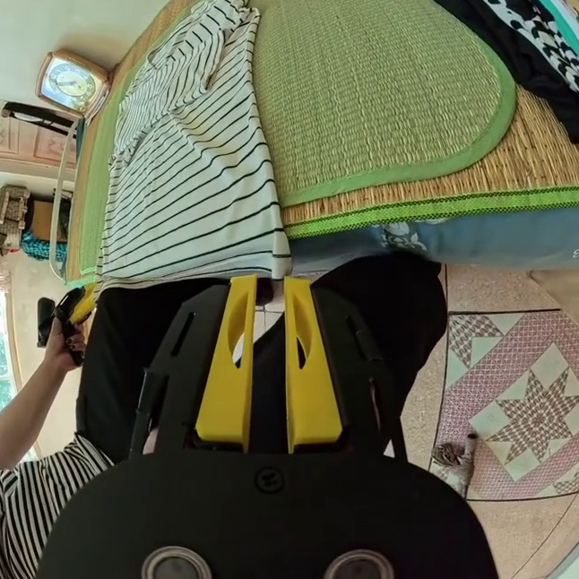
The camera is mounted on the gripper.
The camera is separated from the surface at column 72, row 248 by 32.6in.
The camera is separated from the surface at column 355, row 257 by 10.3in.
The camera is separated from the surface at column 103, row 272 by 18.9in.
The camera is separated from the surface at column 111, row 448 by 11.2in.
The camera is separated from the surface at column 335, row 158 by 7.6in.
The camera is separated from the surface at column 63, row 395 by 82.2in.
The distance between the lens and the surface at column 325, row 325 is 3.6in.
In the real scene, the surface at column 72, row 248 and the surface at column 355, row 257 are separated by 46.3in, point to point.
